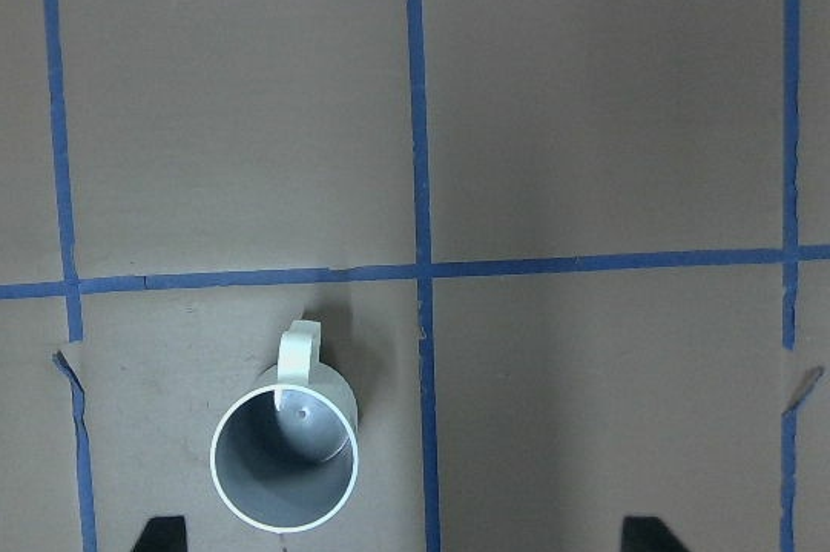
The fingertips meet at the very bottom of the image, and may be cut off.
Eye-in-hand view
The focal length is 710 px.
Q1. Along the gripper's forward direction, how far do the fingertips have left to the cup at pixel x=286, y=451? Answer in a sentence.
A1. The along-axis distance from the fingertips to the cup at pixel x=286, y=451 works out to 12.4 inches.

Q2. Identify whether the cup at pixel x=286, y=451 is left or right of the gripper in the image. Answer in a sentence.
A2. The side of the gripper that the cup at pixel x=286, y=451 is on is the left.

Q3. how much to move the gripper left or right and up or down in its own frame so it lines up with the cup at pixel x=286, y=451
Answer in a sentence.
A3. The in-plane displacement from the gripper axis to the cup at pixel x=286, y=451 amounts to 2.1 inches to the left and 3.8 inches down.

